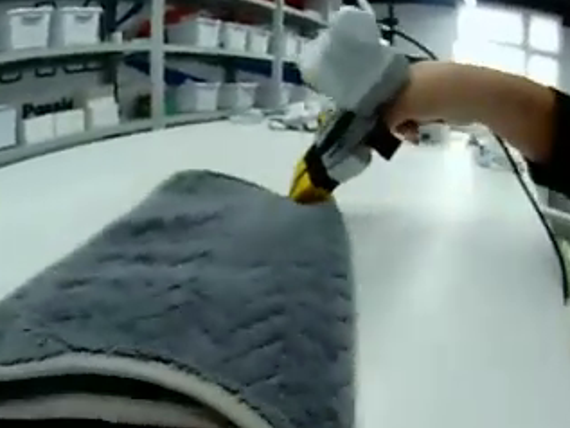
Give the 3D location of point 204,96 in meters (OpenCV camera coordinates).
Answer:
(-0.706, -1.067, 3.247)

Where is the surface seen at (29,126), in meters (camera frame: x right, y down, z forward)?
(-1.608, -0.634, 2.009)

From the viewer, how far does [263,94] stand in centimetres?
418.5

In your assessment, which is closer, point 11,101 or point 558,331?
point 558,331

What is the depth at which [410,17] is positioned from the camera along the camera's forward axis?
17.083 feet

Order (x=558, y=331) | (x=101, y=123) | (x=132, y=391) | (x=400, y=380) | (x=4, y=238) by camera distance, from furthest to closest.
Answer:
1. (x=101, y=123)
2. (x=4, y=238)
3. (x=558, y=331)
4. (x=400, y=380)
5. (x=132, y=391)

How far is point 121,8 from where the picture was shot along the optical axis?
2650mm

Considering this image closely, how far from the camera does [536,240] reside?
36.1cm

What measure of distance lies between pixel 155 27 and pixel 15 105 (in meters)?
1.109

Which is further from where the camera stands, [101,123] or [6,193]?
[101,123]

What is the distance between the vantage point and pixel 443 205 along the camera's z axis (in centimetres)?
44.9

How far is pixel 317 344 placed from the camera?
0.525ft

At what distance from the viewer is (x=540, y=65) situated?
4.418 metres

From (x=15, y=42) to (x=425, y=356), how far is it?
229.6cm

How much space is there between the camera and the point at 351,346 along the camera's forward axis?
177 millimetres

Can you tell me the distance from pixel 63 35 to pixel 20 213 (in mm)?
1961

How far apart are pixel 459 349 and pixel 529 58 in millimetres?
6069

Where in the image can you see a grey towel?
(171, 324)
